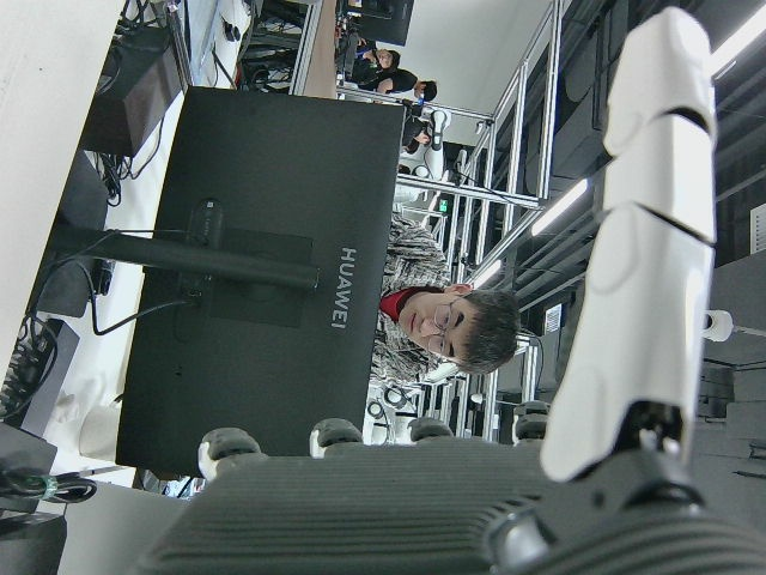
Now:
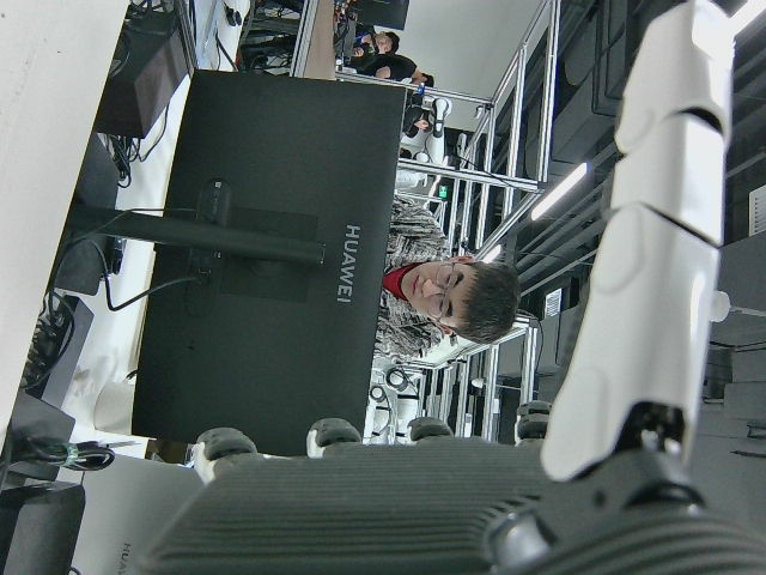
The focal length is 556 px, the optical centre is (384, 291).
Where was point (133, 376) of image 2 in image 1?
[119, 401]
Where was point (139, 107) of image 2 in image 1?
[129, 125]
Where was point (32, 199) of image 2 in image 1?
[9, 223]
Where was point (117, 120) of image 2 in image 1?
[106, 138]
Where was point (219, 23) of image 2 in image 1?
[217, 38]
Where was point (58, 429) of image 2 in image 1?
[38, 459]
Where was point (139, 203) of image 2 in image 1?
[130, 222]
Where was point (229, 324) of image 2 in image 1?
[219, 349]
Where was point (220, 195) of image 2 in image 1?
[212, 216]
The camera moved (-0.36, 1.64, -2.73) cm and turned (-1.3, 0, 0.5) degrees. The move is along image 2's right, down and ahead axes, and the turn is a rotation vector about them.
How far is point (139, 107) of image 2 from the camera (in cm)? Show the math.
Match in image 1: (129, 125)
Lens distortion: small
Corrected for the turn = (129, 125) rotated by (1.3, 0, -0.5) degrees = (126, 113)
Shift in x = 126 − 139 = -13 px
Pixels from centre = 126 − 384 = -258 px
Depth = (focal length × move right − pixels from centre × move ahead) ÷ shift = (556 × (-0.36) − (-258) × (-2.73)) ÷ (-13) = (-200.16 − 704.34) ÷ (-13) = -904.5 ÷ (-13) = 69.6 cm
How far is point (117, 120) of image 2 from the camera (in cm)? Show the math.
Match in image 1: (106, 138)
Lens distortion: small
Corrected for the turn = (106, 138) rotated by (1.3, 0, -0.5) degrees = (103, 127)
Shift in x = 103 − 117 = -14 px
Pixels from centre = 103 − 384 = -281 px
Depth = (focal length × move right − pixels from centre × move ahead) ÷ shift = (556 × (-0.36) − (-281) × (-2.73)) ÷ (-14) = (-200.16 − 767.13) ÷ (-14) = -967.29 ÷ (-14) = 69.1 cm
